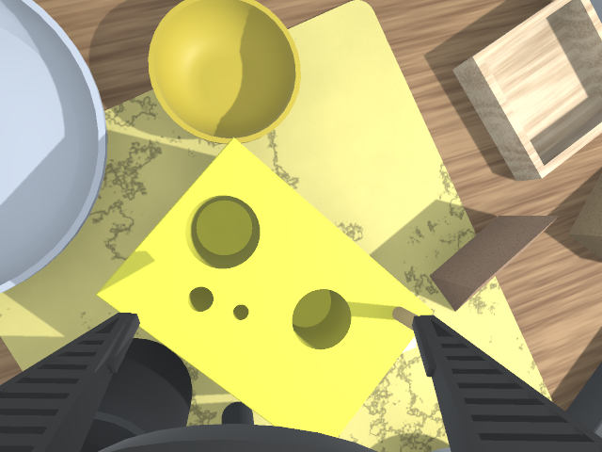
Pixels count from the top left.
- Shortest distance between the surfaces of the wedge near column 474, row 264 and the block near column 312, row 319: 4cm
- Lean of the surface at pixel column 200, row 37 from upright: 45°
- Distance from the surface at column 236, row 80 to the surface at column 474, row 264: 19cm
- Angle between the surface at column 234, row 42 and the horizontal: 30°
